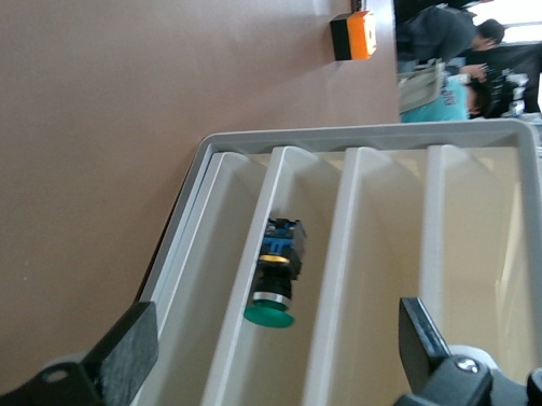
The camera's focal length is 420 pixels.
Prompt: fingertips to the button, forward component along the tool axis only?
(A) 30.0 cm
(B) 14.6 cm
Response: (B)

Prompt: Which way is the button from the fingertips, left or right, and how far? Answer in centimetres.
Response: Left by 1.3 cm

